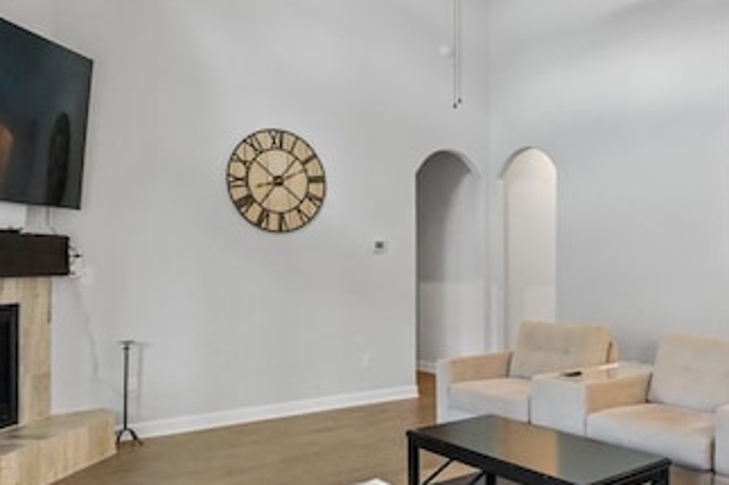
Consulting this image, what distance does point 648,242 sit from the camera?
18.7 feet

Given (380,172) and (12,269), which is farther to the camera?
(380,172)

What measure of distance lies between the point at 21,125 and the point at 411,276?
11.0 feet

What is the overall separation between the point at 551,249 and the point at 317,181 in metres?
3.08

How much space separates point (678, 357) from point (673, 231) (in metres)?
1.88

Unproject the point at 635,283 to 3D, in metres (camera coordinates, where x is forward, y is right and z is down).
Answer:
(5.80, 2.29, 0.34)

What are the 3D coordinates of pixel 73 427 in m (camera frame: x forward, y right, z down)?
(4.66, -1.71, 1.12)

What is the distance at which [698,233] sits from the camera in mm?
5304

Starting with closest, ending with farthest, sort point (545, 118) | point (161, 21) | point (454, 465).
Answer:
point (454, 465), point (161, 21), point (545, 118)

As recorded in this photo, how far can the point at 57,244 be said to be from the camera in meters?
4.97

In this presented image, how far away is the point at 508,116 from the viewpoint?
711cm

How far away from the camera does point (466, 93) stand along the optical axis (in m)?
7.20

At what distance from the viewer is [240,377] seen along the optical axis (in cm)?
583

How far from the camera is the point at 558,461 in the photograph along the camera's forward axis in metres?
2.91

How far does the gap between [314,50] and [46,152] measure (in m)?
2.34

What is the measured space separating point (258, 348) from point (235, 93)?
6.59ft

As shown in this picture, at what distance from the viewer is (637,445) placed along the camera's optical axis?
11.3 ft

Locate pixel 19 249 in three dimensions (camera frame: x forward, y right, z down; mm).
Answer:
(4677, -1998, 50)

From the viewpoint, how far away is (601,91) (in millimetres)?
6159

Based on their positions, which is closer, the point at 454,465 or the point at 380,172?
the point at 454,465

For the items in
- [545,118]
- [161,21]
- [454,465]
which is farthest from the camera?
[545,118]

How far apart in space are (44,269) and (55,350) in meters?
0.57

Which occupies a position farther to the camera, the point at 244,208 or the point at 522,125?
the point at 522,125
